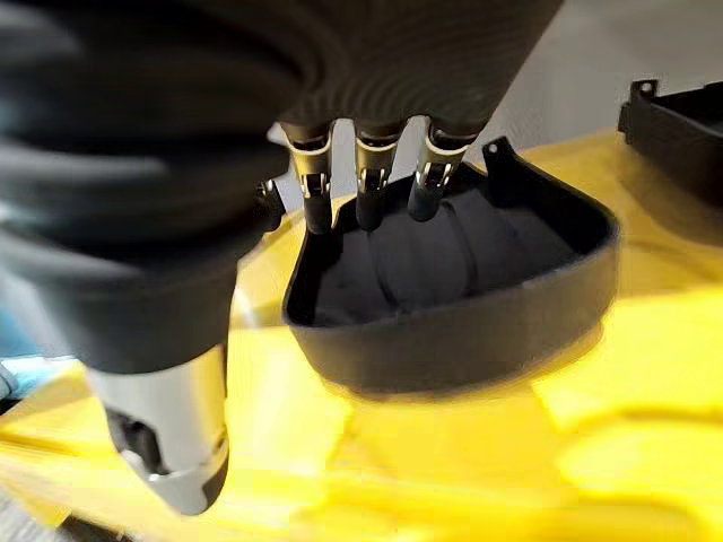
[request] Quick one: depth of the point at (419, 331)? No need to be exact.
[reply] About 154 mm
[request] Quick one: depth of the point at (357, 472)? No need to be exact.
[reply] About 143 mm
[request] Quick one: depth of the point at (115, 302)? No need to be exact.
[reply] About 55 mm
[request] Quick one: depth of the point at (268, 34)? No need to be exact.
[reply] About 54 mm
[request] Quick one: depth of the point at (191, 443)? No need to be exact.
[reply] About 77 mm
[request] Quick one: depth of the point at (450, 167)? No need to be exact.
[reply] About 145 mm
